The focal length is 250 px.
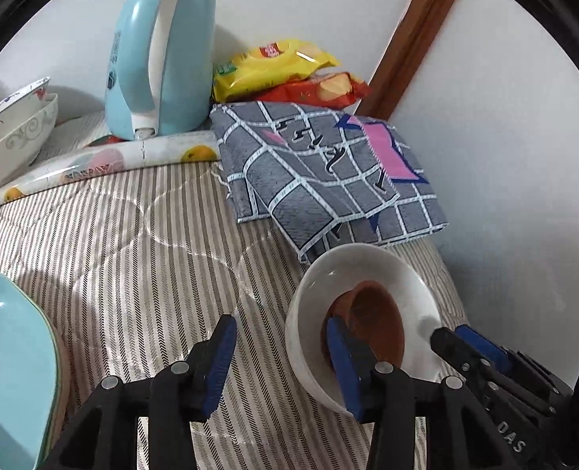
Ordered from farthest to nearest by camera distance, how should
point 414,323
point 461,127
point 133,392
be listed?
point 461,127 → point 414,323 → point 133,392

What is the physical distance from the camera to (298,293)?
134 millimetres

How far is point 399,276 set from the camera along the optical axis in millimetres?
177

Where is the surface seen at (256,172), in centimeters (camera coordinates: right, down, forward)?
(-2.6, -5.1, 19.2)

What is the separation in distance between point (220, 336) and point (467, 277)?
447mm

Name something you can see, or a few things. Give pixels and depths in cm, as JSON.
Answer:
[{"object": "bed", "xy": [127, 253], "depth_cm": 17.2}]

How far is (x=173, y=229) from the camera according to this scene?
19.9 cm

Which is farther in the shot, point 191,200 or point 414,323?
point 191,200

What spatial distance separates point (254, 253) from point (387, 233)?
0.511 feet

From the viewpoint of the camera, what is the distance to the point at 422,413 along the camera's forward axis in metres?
0.06

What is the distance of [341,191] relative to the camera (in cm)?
23.7

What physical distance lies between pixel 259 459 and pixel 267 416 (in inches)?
1.38

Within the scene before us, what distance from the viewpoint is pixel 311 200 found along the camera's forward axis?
0.18 m

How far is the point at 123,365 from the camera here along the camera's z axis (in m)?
0.12

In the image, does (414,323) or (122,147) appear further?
(122,147)

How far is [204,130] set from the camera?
24.9 cm

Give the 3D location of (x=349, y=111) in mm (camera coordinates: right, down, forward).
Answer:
(142, -295, 513)

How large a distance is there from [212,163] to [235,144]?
0.236 feet
